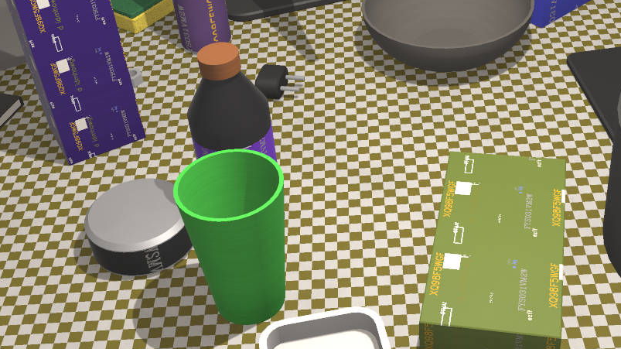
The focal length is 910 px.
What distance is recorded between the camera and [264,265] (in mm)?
624

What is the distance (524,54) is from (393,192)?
0.24 metres

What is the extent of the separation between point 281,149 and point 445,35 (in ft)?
0.77

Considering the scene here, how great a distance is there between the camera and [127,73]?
31.66 inches

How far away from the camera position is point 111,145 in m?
0.84

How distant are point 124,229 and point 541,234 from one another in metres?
0.31

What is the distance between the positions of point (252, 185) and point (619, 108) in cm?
26.3

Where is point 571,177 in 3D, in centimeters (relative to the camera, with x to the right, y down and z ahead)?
(21.7, 0.3, 75.5)

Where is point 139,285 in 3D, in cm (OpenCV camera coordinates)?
(-13.2, 8.6, 70.4)

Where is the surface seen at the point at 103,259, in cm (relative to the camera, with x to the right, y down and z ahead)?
(-16.0, 6.6, 70.7)

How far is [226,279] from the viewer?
0.63 meters

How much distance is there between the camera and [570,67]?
34.26 inches

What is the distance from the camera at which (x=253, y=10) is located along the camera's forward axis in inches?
39.23

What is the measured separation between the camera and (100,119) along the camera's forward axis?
2.678 feet

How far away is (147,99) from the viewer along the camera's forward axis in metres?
0.90

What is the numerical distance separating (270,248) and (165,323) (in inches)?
4.45

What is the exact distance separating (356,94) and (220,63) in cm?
25.8

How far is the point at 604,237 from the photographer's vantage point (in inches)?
27.19
